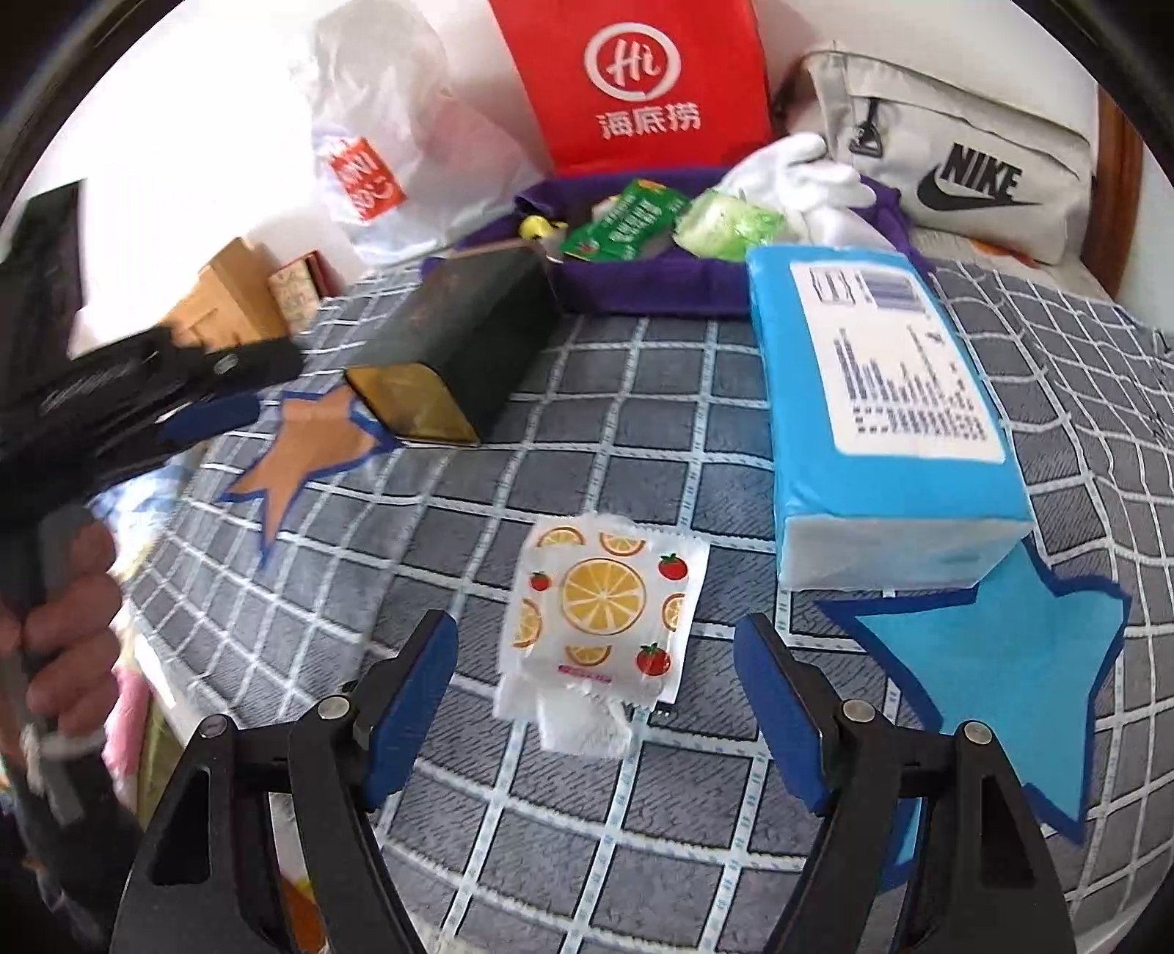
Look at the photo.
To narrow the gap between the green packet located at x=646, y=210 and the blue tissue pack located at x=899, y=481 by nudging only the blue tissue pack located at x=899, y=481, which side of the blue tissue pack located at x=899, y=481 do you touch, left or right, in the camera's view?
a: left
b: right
b
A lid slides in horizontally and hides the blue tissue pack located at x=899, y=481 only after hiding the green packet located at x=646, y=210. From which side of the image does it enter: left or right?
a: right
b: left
b
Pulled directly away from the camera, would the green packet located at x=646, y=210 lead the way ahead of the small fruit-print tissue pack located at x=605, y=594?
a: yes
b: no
a
